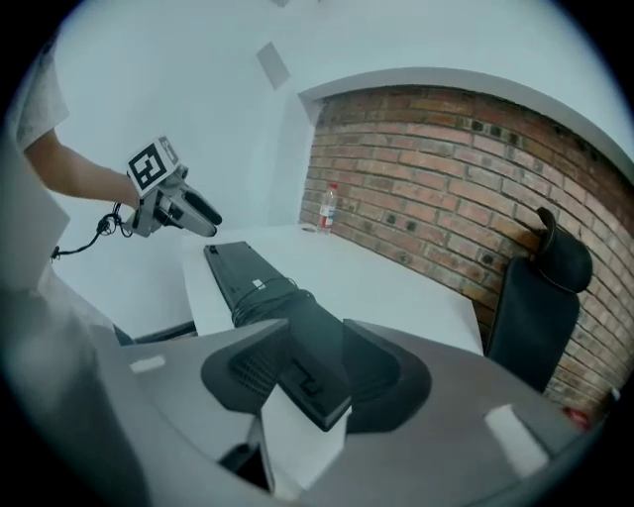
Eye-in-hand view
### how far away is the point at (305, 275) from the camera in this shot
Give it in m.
The camera is 0.356 metres from the point at (305, 275).

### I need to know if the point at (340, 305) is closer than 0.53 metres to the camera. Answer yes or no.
yes

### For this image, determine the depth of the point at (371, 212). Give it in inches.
Looks like 22.8 inches.

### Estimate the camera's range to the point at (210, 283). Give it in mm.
255 millimetres, roughly.

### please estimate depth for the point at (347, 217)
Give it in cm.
The point at (347, 217) sits about 66.1 centimetres away.

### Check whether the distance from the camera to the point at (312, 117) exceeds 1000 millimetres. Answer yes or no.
no

